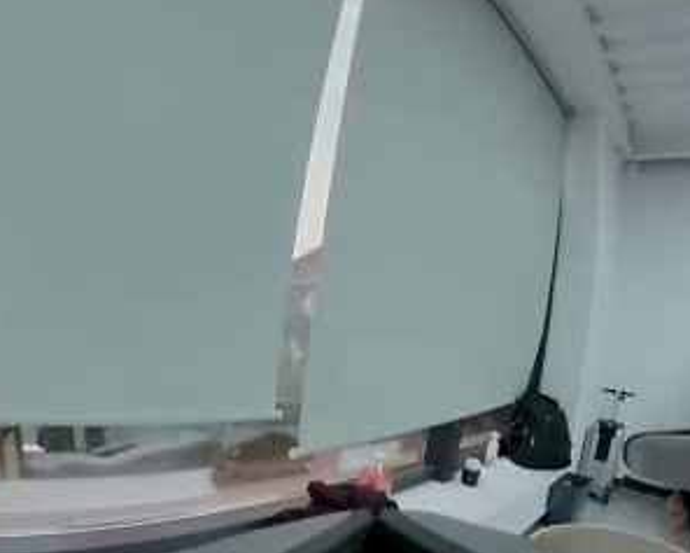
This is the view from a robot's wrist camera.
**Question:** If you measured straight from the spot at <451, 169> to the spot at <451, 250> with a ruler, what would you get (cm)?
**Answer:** 27.1 cm

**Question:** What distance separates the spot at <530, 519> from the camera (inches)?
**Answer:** 50.8 in

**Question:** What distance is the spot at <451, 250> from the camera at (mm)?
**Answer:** 1131 mm

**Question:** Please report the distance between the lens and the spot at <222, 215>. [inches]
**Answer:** 25.7 in

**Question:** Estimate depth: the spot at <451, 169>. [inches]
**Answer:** 44.4 in

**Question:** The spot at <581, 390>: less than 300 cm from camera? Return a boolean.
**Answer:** true

